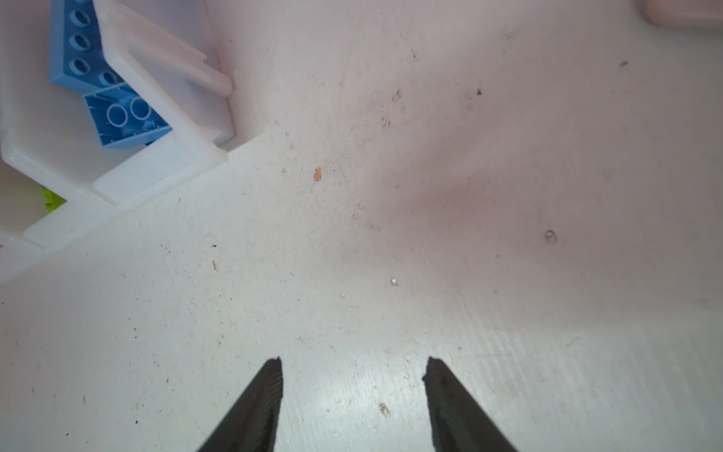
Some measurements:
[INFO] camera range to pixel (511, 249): 137mm
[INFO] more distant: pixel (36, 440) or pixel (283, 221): pixel (36, 440)
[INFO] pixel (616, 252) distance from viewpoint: 123mm
